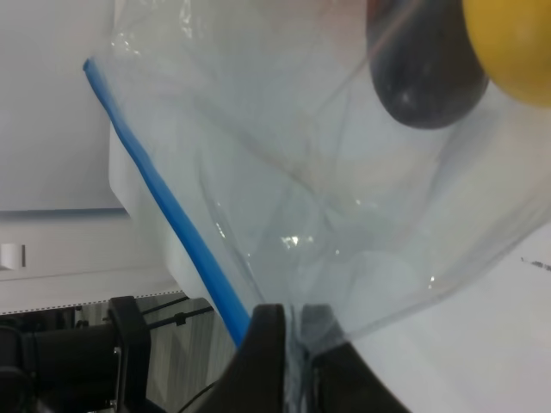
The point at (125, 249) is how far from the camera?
146.1 centimeters.
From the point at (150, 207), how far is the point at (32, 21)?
34.8 centimeters.
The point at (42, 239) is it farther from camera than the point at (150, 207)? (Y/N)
Y.
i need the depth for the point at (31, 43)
80.2 centimeters.
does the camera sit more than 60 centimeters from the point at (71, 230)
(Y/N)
Y.
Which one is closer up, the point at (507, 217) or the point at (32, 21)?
The point at (507, 217).
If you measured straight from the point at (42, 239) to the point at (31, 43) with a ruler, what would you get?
67.6 centimeters.
